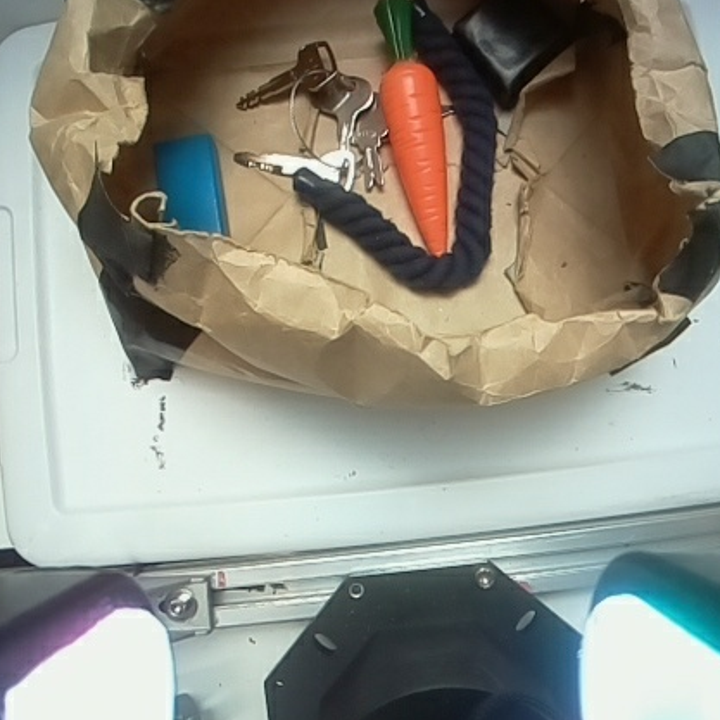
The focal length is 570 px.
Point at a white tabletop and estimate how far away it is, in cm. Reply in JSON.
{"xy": [404, 458], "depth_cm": 28.6}
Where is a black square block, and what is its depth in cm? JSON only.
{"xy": [518, 42], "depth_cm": 26.7}
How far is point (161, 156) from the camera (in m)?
0.279
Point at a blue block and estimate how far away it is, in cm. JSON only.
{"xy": [194, 185], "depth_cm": 27.8}
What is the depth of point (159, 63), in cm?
29.3
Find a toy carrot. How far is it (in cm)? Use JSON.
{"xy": [420, 133], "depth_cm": 26.8}
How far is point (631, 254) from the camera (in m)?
0.280
